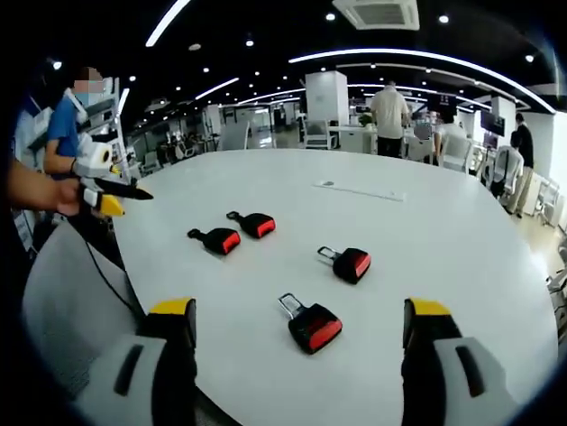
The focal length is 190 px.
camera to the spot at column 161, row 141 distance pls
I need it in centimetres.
526.2 centimetres.
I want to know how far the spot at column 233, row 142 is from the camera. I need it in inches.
68.2 inches or so.
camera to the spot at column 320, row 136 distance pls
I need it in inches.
About 120.6 inches from the camera.
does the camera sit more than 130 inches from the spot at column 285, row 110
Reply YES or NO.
YES
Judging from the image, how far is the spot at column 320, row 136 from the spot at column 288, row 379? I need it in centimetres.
About 333.8 centimetres.
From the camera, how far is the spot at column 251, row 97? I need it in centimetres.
605.3 centimetres from the camera.
